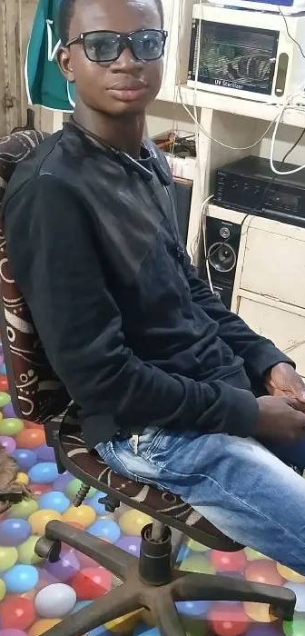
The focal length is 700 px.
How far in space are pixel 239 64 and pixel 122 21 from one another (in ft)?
3.10

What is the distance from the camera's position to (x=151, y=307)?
1052mm

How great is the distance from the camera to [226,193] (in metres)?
2.03

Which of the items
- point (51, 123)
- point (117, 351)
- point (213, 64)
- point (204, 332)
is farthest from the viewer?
point (51, 123)

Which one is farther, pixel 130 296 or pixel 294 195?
pixel 294 195

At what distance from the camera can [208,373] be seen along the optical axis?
3.66ft

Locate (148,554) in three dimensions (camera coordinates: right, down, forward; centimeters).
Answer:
(-1, 44, 129)

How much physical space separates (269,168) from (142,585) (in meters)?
1.27

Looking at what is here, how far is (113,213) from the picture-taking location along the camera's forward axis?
3.32 ft

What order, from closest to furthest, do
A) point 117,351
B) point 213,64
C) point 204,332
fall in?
1. point 117,351
2. point 204,332
3. point 213,64

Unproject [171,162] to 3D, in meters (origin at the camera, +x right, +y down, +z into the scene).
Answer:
(0.06, -0.46, 2.09)

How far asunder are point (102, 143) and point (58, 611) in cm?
89

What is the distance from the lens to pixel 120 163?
106 cm

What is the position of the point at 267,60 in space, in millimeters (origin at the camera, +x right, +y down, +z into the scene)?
(298, -668, 1830)

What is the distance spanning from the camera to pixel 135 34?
3.31 feet

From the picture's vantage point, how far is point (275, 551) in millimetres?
968

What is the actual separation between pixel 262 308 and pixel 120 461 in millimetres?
1121

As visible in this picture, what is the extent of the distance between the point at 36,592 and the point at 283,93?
1.34 m

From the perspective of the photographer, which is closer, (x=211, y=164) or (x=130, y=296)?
(x=130, y=296)

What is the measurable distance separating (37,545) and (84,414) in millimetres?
555

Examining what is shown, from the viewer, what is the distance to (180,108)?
7.70 ft

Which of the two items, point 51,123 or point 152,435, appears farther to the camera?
point 51,123

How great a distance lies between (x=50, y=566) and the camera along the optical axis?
147cm
